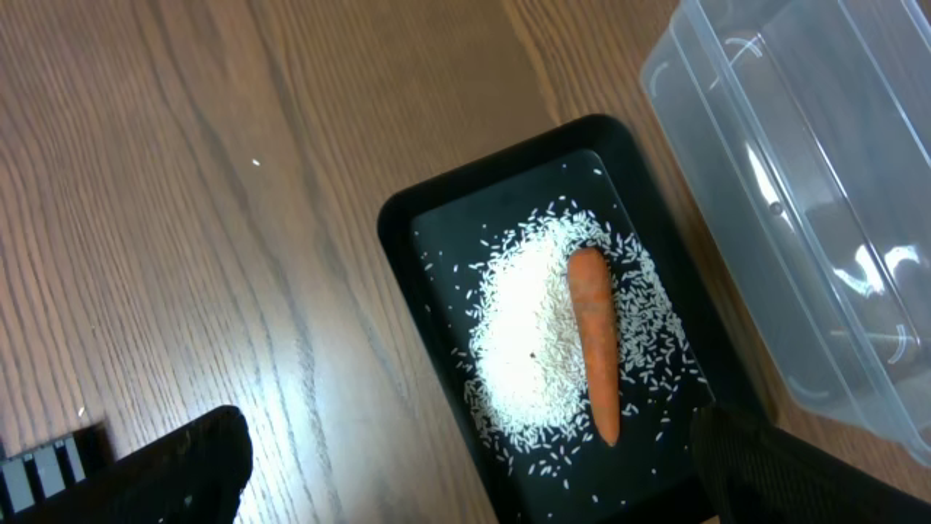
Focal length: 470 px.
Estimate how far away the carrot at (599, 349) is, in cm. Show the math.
Real size ≈ 13.8 cm
Edges: (585, 249), (614, 444)
Size in pixels = √((614 − 585)² + (444 − 249)²) = 197 px
Depth = focal length × real size ÷ size in pixels = 470 × 13.8 ÷ 197 = 32.9 cm
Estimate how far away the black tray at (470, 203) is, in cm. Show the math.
Real size ≈ 20.1 cm
Edges: (449, 400), (704, 290)
Size in pixels = √((704 − 449)² + (400 − 290)²) = 278 px
Depth = focal length × real size ÷ size in pixels = 470 × 20.1 ÷ 278 = 34.0 cm
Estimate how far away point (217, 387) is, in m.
0.33
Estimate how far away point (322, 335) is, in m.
0.34
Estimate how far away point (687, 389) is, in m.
0.34
